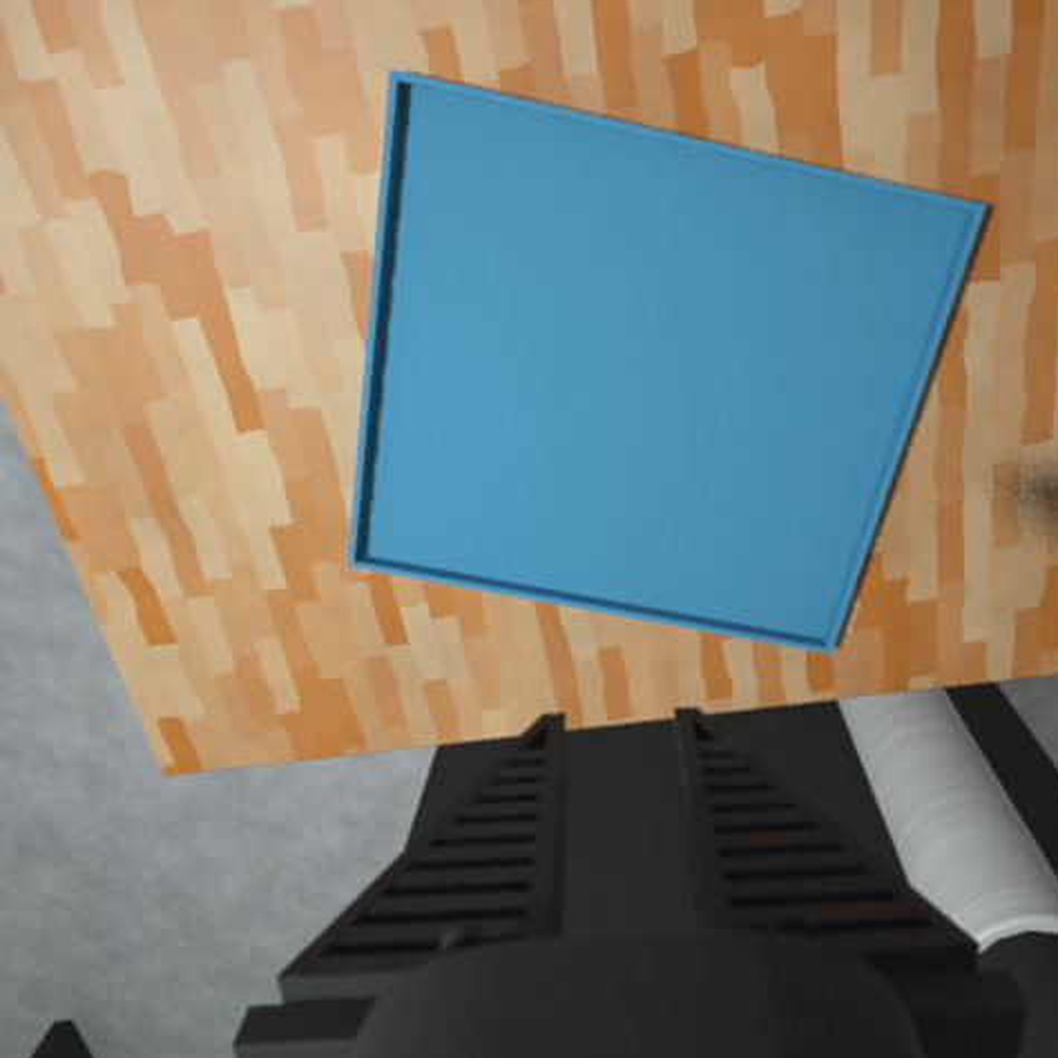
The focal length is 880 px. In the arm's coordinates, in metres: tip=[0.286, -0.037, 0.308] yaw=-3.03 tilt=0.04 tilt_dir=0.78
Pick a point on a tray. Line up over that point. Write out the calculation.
Tray: at (637, 364)
Where the gripper would land: (622, 383)
Offset right in the picture ≈ 0.007 m
Offset up in the picture ≈ 0.008 m
Picture right, in the arm's axes = (cos(yaw), sin(yaw)) = (cos(-3.03), sin(-3.03)) = (-0.994, -0.111)
Picture up, in the arm's axes = (-sin(yaw), cos(yaw)) = (0.111, -0.994)
Move = offset right × picture right + offset up × picture up = 0.007 × (-0.994, -0.111) + 0.008 × (0.111, -0.994) = (-0.006, -0.009) m
Goal = tip + move = (0.286, -0.037) + (-0.006, -0.009) = (0.280, -0.046) m
Distance to move = √((-0.006)² + (-0.009)²) = 0.011 m
Lined up before the move (within 0.02 m)? 0.011 < 0.02, so yes
